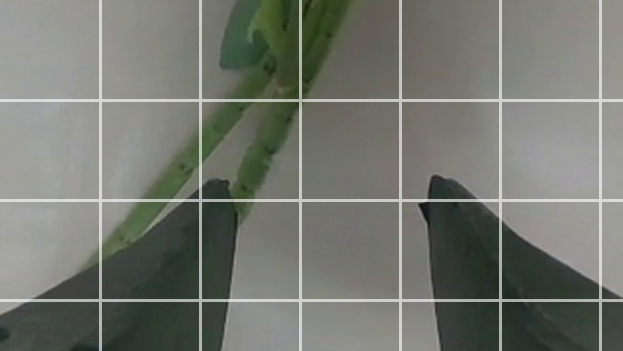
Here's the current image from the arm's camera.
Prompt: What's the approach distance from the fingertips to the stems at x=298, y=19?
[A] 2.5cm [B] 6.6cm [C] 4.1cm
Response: A

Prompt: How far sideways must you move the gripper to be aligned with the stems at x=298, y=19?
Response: Left 0.6cm.

